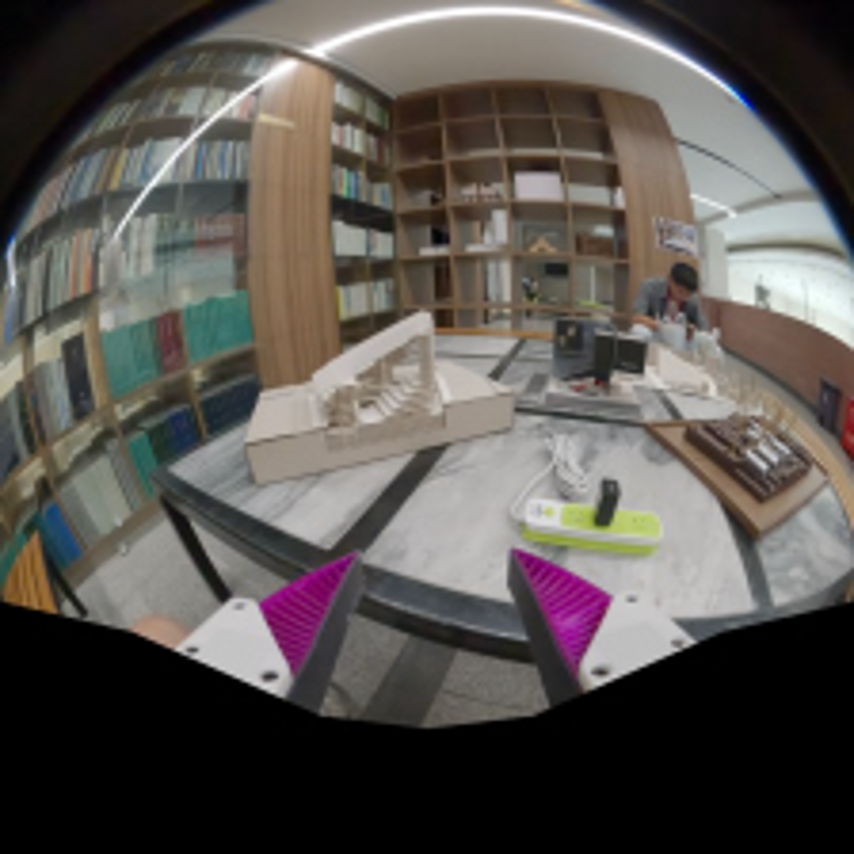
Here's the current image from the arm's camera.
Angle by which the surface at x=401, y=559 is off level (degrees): 0
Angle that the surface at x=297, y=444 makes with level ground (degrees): 84
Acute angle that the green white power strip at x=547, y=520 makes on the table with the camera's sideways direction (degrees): 22
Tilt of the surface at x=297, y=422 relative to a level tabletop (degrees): 1
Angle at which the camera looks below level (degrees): 24
